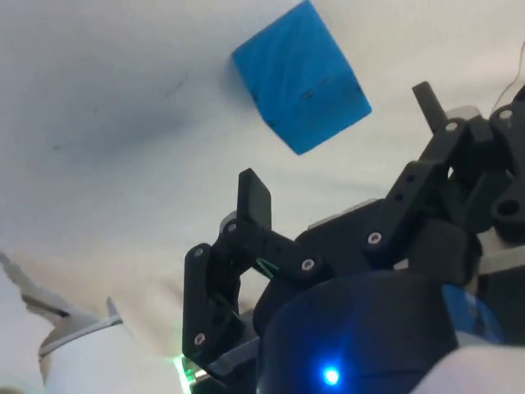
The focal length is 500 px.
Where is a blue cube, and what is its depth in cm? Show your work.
Location: (299, 75)
Edges: (265, 26), (333, 135)
Size in pixels = √((333 − 265)² + (135 − 26)²) = 128 px
Real size ≈ 6.8 cm
Distance = focal length × real size / size in pixels = 500 × 6.8 / 128 = 26.6 cm
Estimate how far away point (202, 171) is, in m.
0.353
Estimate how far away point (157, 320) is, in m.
0.481
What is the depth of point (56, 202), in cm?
31.9
